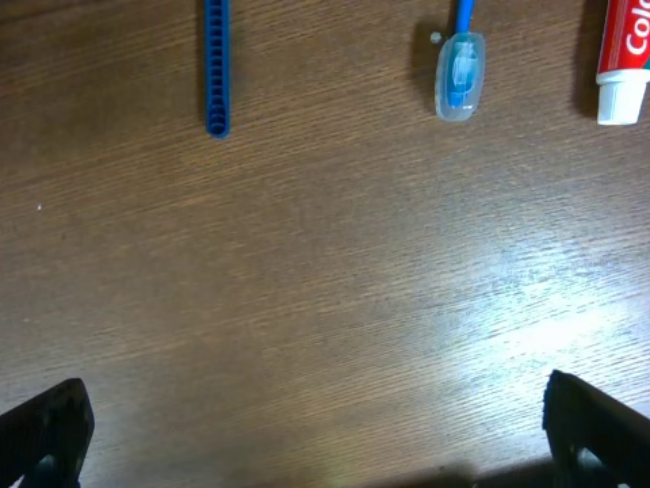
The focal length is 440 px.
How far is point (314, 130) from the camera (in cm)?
22.6
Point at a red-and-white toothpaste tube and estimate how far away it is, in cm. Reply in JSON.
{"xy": [626, 54], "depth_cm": 20.1}
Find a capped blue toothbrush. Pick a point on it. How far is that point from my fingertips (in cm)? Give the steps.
Where the fingertips would meet: pixel (299, 404), depth ≈ 9.5 cm
Capped blue toothbrush: pixel (459, 68), depth ≈ 19.9 cm
Forward = object depth − fingertip depth = 19.9 − 9.5 = 10.4 cm
Right of the fingertips ≈ 7.2 cm
Down from the fingertips ≈ -11.4 cm
Straight-line distance = √(forward² + right² + down²) = √(10.4² + 7.2² + (-11.4)²) = 17.0 cm
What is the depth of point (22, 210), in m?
0.234
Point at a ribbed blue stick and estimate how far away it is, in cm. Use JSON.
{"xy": [215, 68], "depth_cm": 21.1}
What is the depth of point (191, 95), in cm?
22.2
